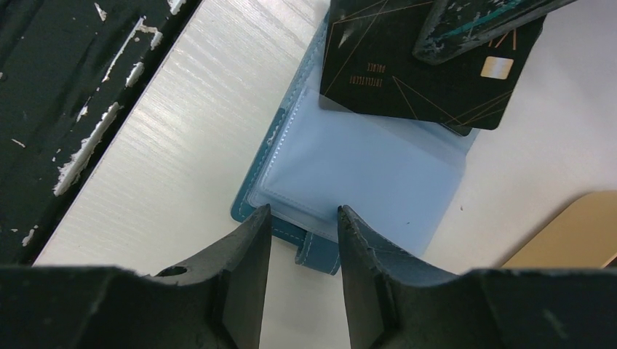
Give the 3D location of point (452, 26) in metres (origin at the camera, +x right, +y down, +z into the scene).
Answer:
(0.057, -0.058, 0.121)

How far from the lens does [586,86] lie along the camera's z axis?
0.609 ft

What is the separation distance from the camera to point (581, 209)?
0.188m

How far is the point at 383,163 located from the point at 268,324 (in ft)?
0.346

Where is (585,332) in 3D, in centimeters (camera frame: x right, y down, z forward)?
(2.7, 1.5, 3.0)

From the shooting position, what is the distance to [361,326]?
8.1 cm

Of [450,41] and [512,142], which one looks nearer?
[450,41]

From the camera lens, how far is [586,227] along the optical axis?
0.178 m

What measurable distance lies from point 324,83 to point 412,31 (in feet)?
0.138

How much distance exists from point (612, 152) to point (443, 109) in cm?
14.2

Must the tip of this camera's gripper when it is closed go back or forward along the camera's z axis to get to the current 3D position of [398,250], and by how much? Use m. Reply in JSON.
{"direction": "back", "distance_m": 0.058}

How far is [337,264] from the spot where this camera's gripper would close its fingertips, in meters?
0.033

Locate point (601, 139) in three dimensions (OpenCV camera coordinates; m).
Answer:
(0.186, -0.023, 0.197)

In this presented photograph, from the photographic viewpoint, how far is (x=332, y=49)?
0.434 ft

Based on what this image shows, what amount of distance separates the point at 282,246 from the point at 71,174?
100 mm

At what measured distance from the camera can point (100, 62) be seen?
12.7cm

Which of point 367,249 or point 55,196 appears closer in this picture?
point 367,249

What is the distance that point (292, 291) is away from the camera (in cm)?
16.9

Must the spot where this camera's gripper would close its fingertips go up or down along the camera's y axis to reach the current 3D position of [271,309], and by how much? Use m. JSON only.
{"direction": "down", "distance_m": 0.055}

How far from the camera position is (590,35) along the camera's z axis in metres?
0.179

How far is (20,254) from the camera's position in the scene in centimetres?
13.5

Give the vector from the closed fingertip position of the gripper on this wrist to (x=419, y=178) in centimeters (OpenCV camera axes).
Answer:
(5.8, -1.5, 0.8)

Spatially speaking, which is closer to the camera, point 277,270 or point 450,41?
point 450,41

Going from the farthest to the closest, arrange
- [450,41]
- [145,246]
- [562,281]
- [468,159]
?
[468,159]
[145,246]
[450,41]
[562,281]

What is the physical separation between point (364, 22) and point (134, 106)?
10.3 centimetres

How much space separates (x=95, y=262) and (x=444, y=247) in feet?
0.602

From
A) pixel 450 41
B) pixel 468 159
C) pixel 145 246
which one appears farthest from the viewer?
pixel 468 159
